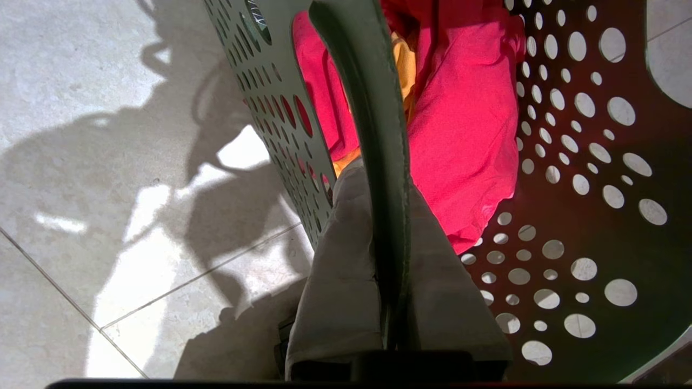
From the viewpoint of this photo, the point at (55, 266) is 0.42 m away.
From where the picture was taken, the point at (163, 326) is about 0.49 m away.
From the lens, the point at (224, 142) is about 0.46 m away.
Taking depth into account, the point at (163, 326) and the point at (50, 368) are 0.14 m apart.
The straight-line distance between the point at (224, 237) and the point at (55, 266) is 0.20 m.
